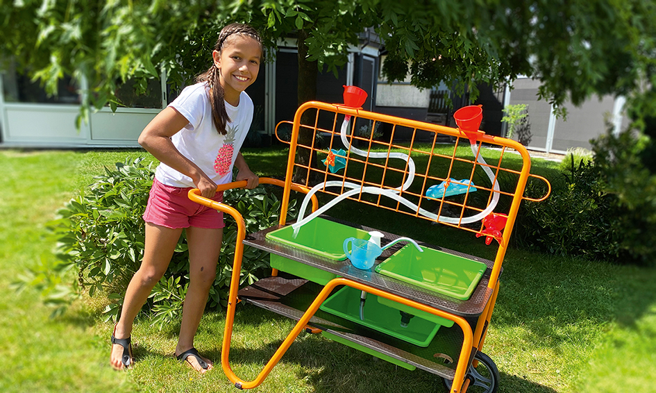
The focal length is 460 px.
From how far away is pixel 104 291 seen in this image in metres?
3.11

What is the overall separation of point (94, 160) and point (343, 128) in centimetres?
482

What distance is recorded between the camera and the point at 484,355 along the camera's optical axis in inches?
88.7

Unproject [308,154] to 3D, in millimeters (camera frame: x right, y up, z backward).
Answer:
(-245, 530, -5746)

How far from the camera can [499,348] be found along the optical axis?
2877mm

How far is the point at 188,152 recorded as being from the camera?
2.16 meters

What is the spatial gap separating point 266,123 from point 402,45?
7872 mm

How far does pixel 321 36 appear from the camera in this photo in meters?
2.71

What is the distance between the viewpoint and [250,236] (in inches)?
86.0

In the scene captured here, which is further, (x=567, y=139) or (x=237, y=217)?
(x=237, y=217)

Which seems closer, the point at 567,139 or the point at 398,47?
the point at 567,139

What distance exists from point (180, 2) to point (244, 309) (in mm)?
2491

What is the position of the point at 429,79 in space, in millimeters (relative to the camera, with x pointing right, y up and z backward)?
(1283, 1481, -5762)

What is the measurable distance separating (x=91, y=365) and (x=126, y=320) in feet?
4.29

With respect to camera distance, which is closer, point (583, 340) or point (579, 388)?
point (579, 388)

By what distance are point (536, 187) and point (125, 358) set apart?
3885mm

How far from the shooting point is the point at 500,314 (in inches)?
129

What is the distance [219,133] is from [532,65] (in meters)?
1.54

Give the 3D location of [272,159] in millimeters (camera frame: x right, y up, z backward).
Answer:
(-993, 664, -8141)

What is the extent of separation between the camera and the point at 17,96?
37.4 inches

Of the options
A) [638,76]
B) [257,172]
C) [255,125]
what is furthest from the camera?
[255,125]

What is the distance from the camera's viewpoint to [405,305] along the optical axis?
6.04 ft

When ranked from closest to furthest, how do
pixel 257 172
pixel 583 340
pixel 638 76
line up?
pixel 638 76, pixel 583 340, pixel 257 172
